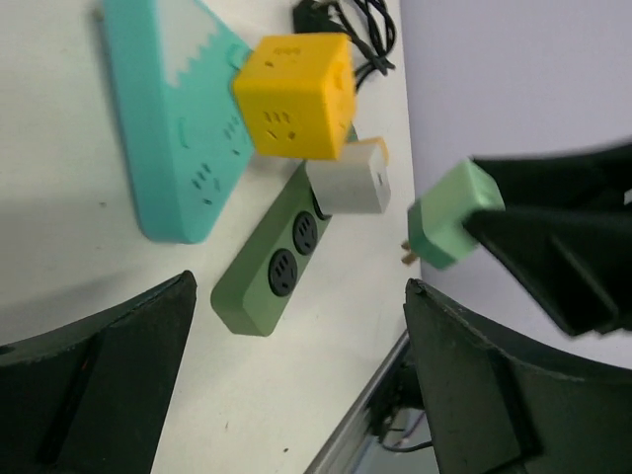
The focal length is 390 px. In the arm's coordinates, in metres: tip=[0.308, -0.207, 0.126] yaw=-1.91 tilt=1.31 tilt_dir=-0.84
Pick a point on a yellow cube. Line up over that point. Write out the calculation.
Yellow cube: pixel (294, 84)
Spot straight below the gripper: (113, 283)
Error right in the picture ≈ 0.046 m
Error up in the picture ≈ 0.114 m
Picture right, in the arm's axes = (cos(yaw), sin(yaw)) = (cos(-1.91), sin(-1.91)) = (-0.333, -0.943)
Picture up, in the arm's axes = (-sin(yaw), cos(yaw)) = (0.943, -0.333)
Move = error right · picture right + error up · picture up = 0.046 · (-0.333, -0.943) + 0.114 · (0.943, -0.333) = (0.092, -0.081) m
New position = tip + move = (0.308, -0.207) + (0.092, -0.081) = (0.400, -0.288) m
Distance to move = √(0.092² + (-0.081)²) = 0.123 m
Already lined up (within 0.02 m)? 0.123 ≥ 0.02, so no
